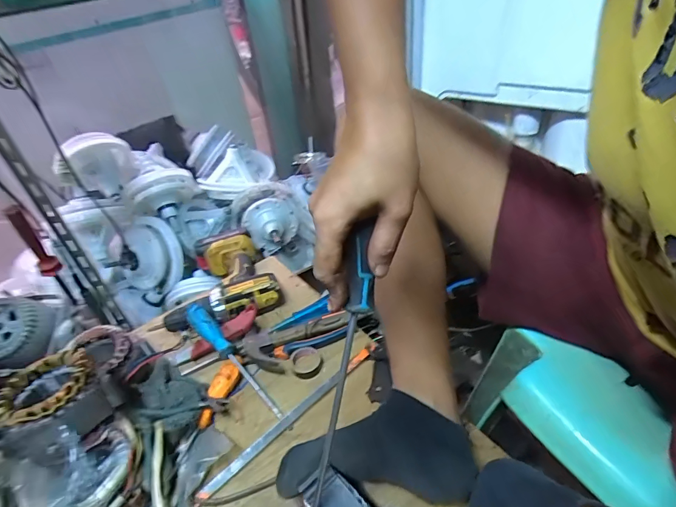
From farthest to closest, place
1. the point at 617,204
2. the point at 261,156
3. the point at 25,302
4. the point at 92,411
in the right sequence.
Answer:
1. the point at 261,156
2. the point at 25,302
3. the point at 92,411
4. the point at 617,204

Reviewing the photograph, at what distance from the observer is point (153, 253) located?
0.787 metres

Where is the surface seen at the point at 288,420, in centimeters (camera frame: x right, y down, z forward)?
(-6.5, 21.7, 51.0)

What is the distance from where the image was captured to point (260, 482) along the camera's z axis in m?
0.462

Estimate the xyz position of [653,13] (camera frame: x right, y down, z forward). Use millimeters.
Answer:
(129, -99, 173)

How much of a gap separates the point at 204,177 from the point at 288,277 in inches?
15.73

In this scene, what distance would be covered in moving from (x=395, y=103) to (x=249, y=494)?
0.443 metres

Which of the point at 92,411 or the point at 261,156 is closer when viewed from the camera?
the point at 92,411

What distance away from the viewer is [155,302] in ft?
2.592

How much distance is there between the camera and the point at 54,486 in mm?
405

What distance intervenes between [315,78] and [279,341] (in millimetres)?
973

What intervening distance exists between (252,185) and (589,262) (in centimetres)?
66.6

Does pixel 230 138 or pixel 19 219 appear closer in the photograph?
pixel 19 219

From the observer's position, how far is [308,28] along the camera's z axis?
45.03 inches

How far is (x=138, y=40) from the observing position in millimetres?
1052

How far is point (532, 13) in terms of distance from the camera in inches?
30.84

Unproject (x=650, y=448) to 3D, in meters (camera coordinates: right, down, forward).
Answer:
(0.295, 0.184, 0.382)

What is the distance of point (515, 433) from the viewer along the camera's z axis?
76.2 centimetres

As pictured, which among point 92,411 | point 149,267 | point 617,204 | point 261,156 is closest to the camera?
point 617,204

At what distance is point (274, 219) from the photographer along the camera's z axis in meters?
0.862

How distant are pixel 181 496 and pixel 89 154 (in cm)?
61.3

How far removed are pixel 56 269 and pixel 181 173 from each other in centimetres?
32.8

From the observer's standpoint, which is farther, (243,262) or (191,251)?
(191,251)
